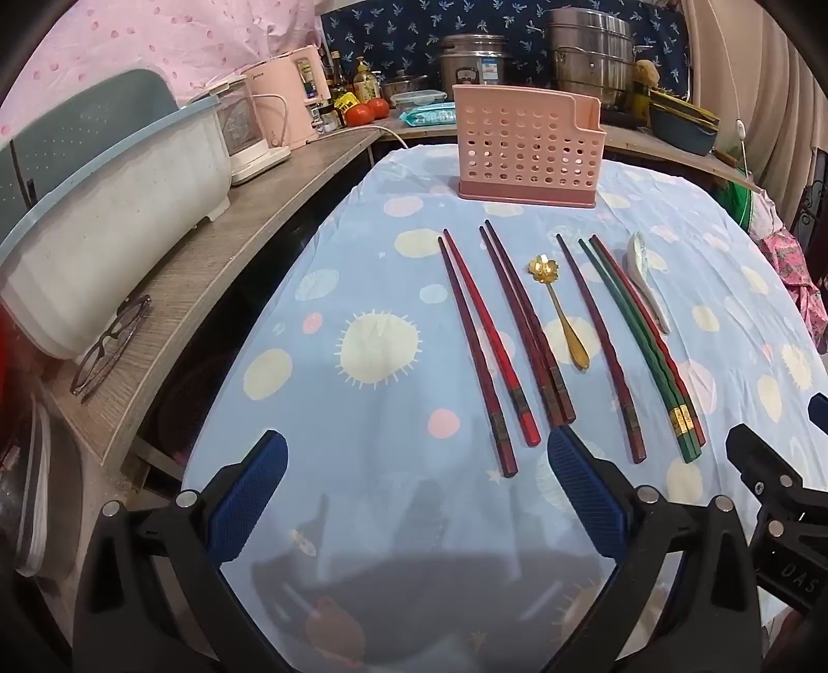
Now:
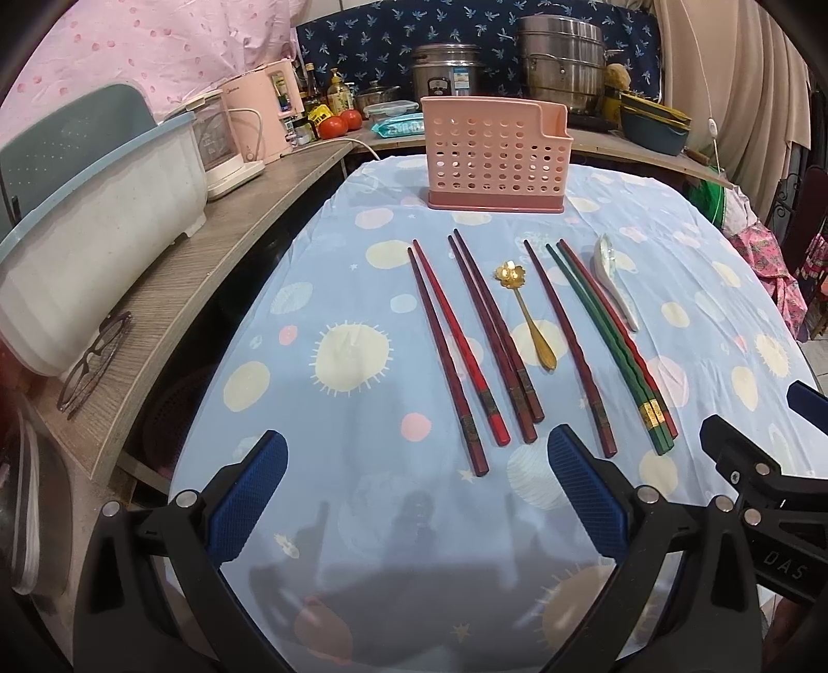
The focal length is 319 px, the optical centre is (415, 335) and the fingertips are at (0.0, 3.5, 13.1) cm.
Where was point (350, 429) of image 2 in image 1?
[374, 424]
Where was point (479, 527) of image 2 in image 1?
[502, 530]
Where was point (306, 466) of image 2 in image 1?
[324, 461]
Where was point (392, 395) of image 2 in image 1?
[419, 390]
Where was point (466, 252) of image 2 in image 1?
[498, 244]
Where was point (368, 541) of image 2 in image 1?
[385, 543]
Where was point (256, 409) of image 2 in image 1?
[276, 399]
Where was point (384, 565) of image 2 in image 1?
[400, 567]
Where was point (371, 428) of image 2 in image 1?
[396, 423]
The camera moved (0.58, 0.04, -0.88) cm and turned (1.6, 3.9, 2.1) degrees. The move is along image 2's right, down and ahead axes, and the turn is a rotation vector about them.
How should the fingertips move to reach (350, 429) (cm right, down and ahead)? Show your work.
Same point in image 1: (374, 424)
Lens distortion: small
Without the rotation = (374, 424) rotated by (-1.6, -3.9, -2.1) degrees = (355, 437)
Shift in y = 437 - 429 = 8 px, too small to triangulate
Depth ≈ 20.0 cm
Right of the camera ≈ -4.2 cm
Down from the camera ≈ 6.2 cm
Offset = (right, down, depth) - fingertips = (-4.2, 6.2, 20.0) - (0.0, 3.5, 13.1) = (-4.2, 2.7, 6.9) cm
If I closed now, would that point be between the fingertips? no
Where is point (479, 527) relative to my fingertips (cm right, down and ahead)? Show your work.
Same point in image 1: (502, 530)
Lens distortion: too large to triangulate
Depth ≈ 15.0 cm
Right of the camera ≈ 3.6 cm
Down from the camera ≈ 10.6 cm
Offset = (right, down, depth) - fingertips = (3.6, 10.6, 15.0) - (0.0, 3.5, 13.1) = (3.6, 7.1, 1.9) cm
If I closed now, would that point be between the fingertips? no
